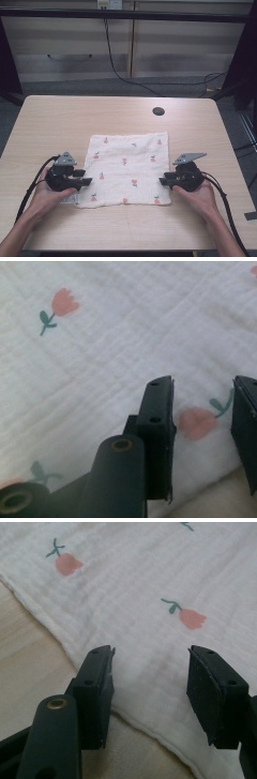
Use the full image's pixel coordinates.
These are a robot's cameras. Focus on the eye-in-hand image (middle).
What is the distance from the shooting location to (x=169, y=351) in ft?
0.42

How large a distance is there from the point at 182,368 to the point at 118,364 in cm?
2.9

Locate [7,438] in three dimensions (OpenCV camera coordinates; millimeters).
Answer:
(-50, 21, 130)

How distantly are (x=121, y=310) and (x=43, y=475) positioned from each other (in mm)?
83

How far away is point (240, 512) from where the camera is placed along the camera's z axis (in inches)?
3.67

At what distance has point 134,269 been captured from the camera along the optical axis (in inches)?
6.08

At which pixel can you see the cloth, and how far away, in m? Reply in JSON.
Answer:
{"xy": [131, 325], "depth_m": 0.139}

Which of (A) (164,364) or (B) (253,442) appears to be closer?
(B) (253,442)

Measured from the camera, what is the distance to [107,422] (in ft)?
0.39

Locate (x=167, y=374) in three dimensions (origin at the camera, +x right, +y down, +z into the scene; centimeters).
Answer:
(1.7, -0.6, 12.1)

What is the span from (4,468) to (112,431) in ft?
0.16

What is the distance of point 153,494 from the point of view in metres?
0.08

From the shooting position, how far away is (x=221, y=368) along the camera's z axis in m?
0.12

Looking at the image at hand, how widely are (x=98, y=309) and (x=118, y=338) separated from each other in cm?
2.2

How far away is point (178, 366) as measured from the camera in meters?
0.12

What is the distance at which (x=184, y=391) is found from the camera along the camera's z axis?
117 mm

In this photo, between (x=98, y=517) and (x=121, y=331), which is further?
(x=121, y=331)

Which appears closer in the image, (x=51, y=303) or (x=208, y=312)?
(x=208, y=312)
